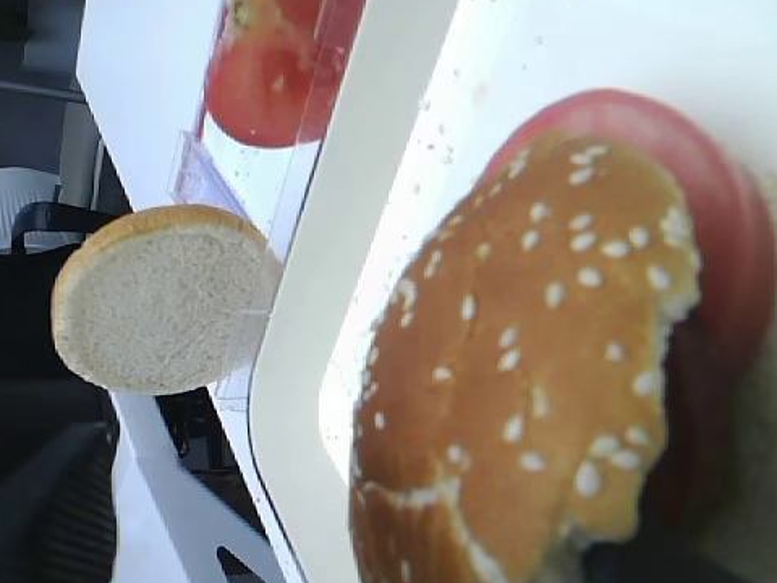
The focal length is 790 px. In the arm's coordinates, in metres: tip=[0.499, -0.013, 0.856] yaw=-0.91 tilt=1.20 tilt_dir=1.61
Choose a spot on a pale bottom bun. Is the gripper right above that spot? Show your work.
Pale bottom bun: pixel (763, 536)
Going straight down, the gripper lands at: (679, 476)
Error right in the image ≈ 0.025 m
Error up in the image ≈ -0.008 m
Image right, in the arm's axes = (cos(yaw), sin(yaw)) = (cos(-0.91), sin(-0.91)) = (0.614, -0.790)
Image up, in the arm's axes = (-sin(yaw), cos(yaw)) = (0.790, 0.614)
Move = error right × image right + error up × image up = 0.025 × (0.614, -0.790) + (-0.008) × (0.790, 0.614) = (0.009, -0.025) m
Goal = tip + move = (0.499, -0.013) + (0.009, -0.025) = (0.508, -0.038) m
Distance to move = √(0.009² + (-0.025)²) = 0.027 m
Lined up (within 0.02 m)? 0.027 ≥ 0.02, so no
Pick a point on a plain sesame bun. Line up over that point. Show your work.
Plain sesame bun: pixel (156, 297)
Going straight down, the gripper lands at: (679, 476)
Error right in the image ≈ -0.165 m
Error up in the image ≈ 0.053 m
Image right, in the arm's axes = (cos(yaw), sin(yaw)) = (cos(-0.91), sin(-0.91)) = (0.614, -0.790)
Image up, in the arm's axes = (-sin(yaw), cos(yaw)) = (0.790, 0.614)
Move = error right × image right + error up × image up = -0.165 × (0.614, -0.790) + 0.053 × (0.790, 0.614) = (-0.059, 0.163) m
Goal = tip + move = (0.499, -0.013) + (-0.059, 0.163) = (0.440, 0.150) m
Distance to move = √((-0.059)² + 0.163²) = 0.173 m
Lined up before the move (within 0.02 m)? 0.173 ≥ 0.02, so no
